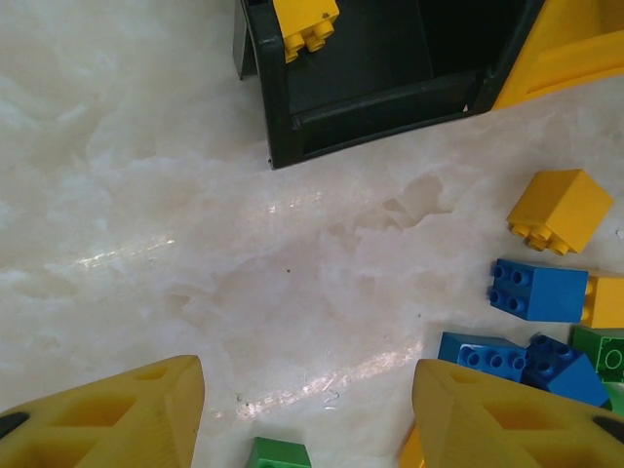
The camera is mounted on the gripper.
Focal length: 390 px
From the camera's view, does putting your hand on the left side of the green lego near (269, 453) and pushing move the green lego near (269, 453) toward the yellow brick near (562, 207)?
Yes

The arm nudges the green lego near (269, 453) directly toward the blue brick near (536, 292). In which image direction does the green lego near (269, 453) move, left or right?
Right

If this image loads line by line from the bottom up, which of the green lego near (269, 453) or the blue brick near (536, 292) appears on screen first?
The green lego

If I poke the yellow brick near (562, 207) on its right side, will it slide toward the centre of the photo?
Yes

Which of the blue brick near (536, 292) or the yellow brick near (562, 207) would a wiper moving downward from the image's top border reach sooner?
The yellow brick

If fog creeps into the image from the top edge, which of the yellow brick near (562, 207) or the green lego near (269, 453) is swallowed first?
The yellow brick

